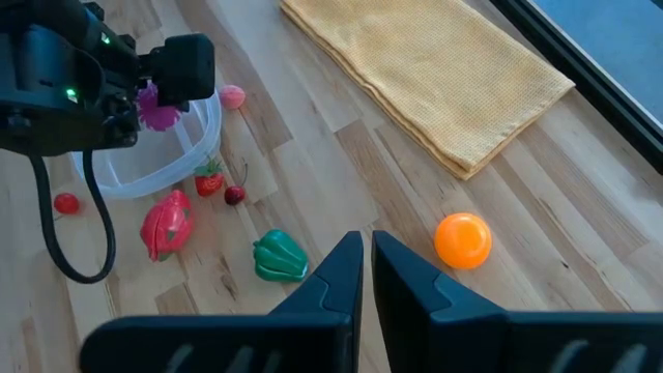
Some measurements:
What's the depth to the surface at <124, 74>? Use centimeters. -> Roughly 27.0 centimeters
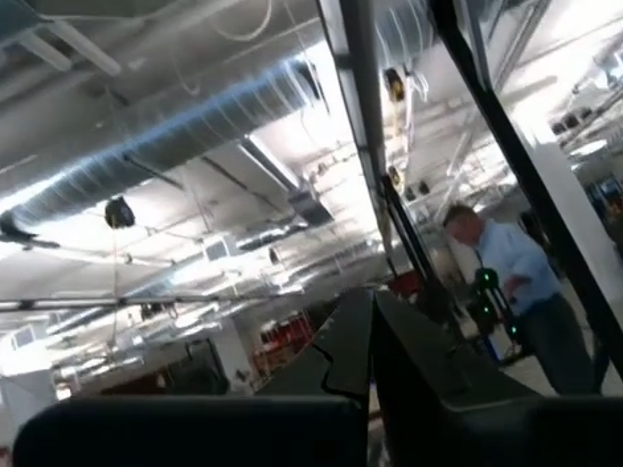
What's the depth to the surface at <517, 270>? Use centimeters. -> Roughly 212.2 centimeters
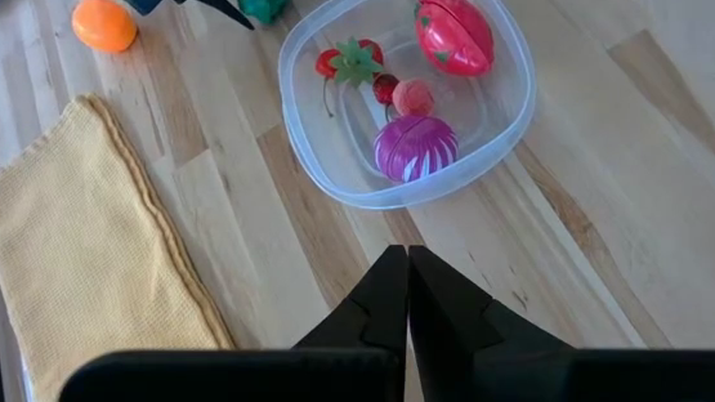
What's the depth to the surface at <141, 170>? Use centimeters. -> Roughly 36.4 centimeters
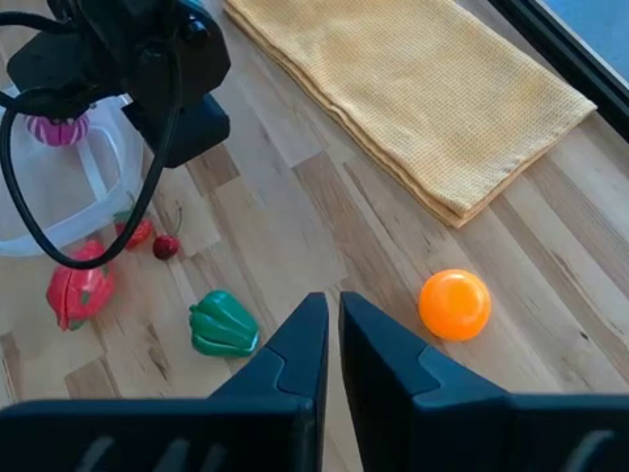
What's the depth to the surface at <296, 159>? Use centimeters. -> Roughly 42.4 centimeters
